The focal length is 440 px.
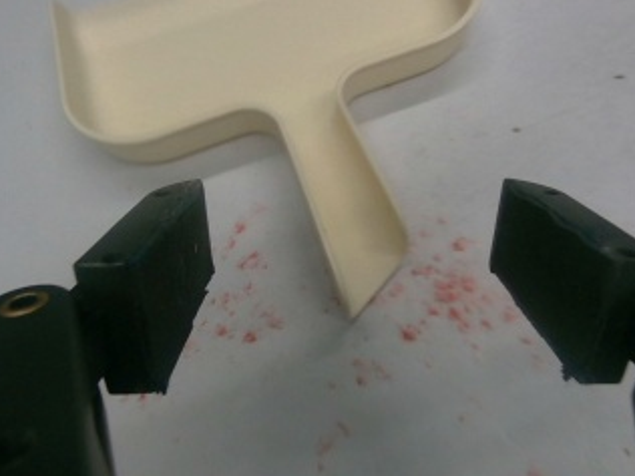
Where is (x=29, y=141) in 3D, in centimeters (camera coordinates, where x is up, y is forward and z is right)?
(4.2, 19.1, -12.5)

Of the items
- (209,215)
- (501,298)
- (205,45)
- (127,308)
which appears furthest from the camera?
(205,45)

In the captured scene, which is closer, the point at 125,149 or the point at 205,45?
the point at 125,149

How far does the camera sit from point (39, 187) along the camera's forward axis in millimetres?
181

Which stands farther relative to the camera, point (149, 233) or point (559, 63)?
point (559, 63)

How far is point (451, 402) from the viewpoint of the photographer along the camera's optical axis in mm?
134

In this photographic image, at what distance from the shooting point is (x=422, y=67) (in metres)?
0.181

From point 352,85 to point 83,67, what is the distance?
0.127 m

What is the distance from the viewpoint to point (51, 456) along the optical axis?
4.9cm

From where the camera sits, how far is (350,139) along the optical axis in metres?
0.174

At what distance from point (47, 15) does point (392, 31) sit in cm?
17.3

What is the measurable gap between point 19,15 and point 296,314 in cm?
21.1

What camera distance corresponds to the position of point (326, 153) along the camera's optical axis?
0.173 m

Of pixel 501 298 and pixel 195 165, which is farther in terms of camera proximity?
pixel 195 165

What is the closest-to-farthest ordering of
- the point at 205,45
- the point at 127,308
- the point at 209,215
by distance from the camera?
the point at 127,308 → the point at 209,215 → the point at 205,45

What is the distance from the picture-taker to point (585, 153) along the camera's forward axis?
0.534ft

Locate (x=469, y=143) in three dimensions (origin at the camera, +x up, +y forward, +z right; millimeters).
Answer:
(37, 169, 59)

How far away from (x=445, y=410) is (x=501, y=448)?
0.019 meters

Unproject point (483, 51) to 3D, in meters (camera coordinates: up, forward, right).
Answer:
(0.081, 0.185, 0.071)

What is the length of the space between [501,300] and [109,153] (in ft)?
0.532

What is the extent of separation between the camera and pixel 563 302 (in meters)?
0.085

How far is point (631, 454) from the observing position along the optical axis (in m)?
0.124

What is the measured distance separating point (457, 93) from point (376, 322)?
10.1 cm
